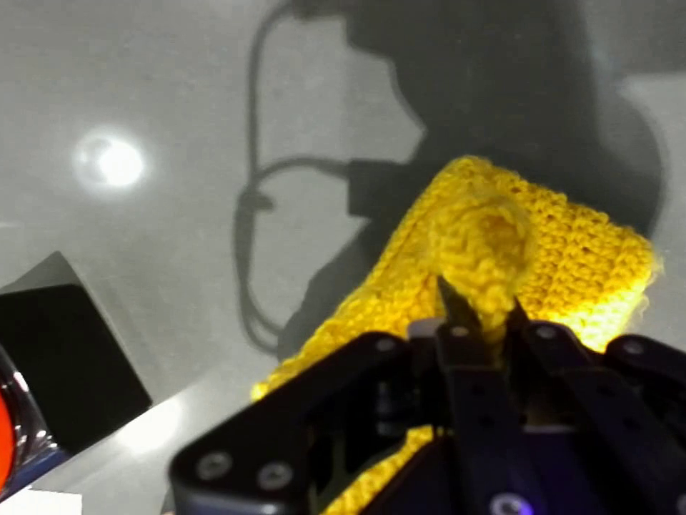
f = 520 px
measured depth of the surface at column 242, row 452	9 centimeters
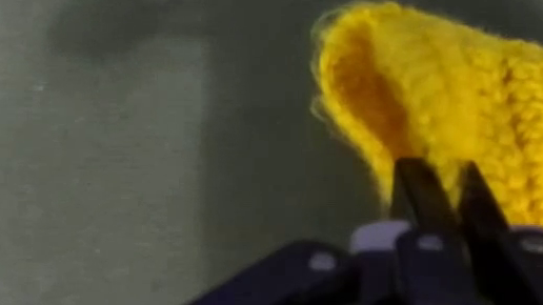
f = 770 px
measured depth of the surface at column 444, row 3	27 centimeters
